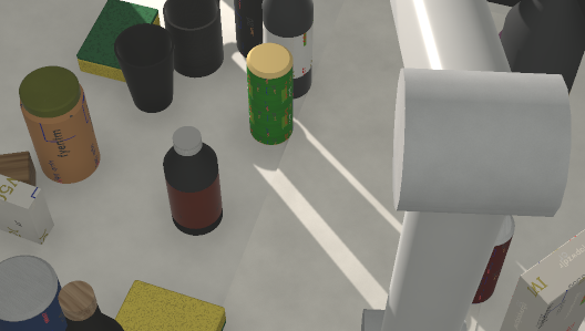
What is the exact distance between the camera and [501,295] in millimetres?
1147

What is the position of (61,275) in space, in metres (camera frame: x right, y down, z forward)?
(-0.257, 0.122, 1.162)

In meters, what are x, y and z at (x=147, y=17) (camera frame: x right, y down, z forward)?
(-0.186, -0.191, 1.346)

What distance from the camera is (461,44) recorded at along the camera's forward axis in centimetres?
63.8

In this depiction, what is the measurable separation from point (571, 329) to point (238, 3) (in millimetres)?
549

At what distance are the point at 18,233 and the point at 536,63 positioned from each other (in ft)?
1.978

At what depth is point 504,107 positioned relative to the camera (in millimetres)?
578

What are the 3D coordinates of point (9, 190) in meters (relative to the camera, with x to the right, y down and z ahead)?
(-0.307, 0.028, 1.135)

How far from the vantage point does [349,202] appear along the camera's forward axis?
1.217 metres

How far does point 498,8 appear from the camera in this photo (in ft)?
4.594

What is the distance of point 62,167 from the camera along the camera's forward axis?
1.199 meters

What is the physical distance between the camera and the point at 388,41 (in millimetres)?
1363

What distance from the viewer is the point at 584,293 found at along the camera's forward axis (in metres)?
0.995

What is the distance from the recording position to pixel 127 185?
1232mm
